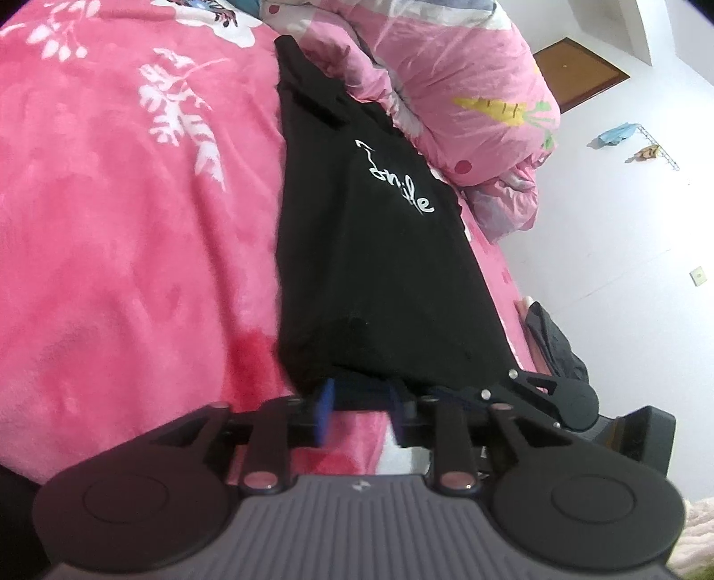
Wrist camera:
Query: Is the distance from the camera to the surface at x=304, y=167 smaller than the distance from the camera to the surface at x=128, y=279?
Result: no
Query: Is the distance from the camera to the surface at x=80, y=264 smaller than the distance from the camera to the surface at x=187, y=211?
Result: yes
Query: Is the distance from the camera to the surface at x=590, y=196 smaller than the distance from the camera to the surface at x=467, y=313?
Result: no
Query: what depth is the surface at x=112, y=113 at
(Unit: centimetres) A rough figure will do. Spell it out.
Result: twelve centimetres
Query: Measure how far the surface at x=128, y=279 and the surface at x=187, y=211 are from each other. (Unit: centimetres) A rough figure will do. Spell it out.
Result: five centimetres
